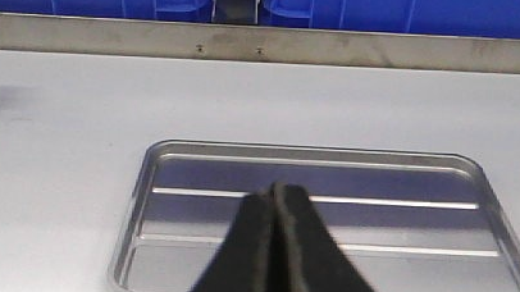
From the hand's current position, the tray at column 416, row 220 is to the right.
